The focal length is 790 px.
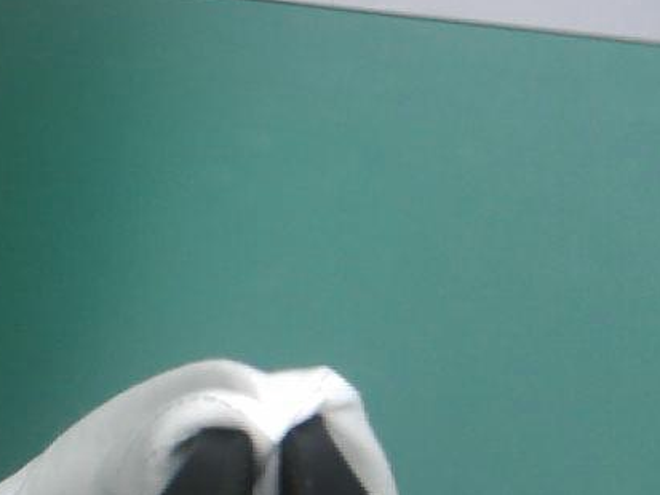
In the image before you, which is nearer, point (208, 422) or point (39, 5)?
point (208, 422)

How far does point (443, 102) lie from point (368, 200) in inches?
2.54

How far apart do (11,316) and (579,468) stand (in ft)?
0.772

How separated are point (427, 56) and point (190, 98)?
11.7 centimetres

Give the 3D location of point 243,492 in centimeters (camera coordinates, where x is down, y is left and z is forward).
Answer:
(2.9, 1.0, 9.3)

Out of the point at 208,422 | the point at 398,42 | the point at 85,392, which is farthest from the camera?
the point at 398,42

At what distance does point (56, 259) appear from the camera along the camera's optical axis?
0.332 meters

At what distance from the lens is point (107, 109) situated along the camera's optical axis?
1.202 ft

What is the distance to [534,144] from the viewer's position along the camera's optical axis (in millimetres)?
378

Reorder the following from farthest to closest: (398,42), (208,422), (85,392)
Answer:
1. (398,42)
2. (85,392)
3. (208,422)

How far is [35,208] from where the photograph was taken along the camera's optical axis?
34.2 centimetres

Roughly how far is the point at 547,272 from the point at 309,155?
116 millimetres

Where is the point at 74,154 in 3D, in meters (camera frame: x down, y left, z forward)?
(-0.043, 0.117, 0.355)

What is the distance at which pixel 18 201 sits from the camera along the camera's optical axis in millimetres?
342

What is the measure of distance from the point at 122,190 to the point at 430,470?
7.00 inches

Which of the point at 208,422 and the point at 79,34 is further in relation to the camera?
the point at 79,34

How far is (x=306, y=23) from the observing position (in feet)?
1.301

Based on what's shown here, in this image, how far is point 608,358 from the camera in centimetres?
33.7

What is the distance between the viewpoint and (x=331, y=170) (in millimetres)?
363

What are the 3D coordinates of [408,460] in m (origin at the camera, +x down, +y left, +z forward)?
(0.083, -0.030, 0.312)

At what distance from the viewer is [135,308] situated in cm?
32.6

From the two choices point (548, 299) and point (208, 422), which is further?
point (548, 299)

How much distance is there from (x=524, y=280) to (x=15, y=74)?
0.834 ft
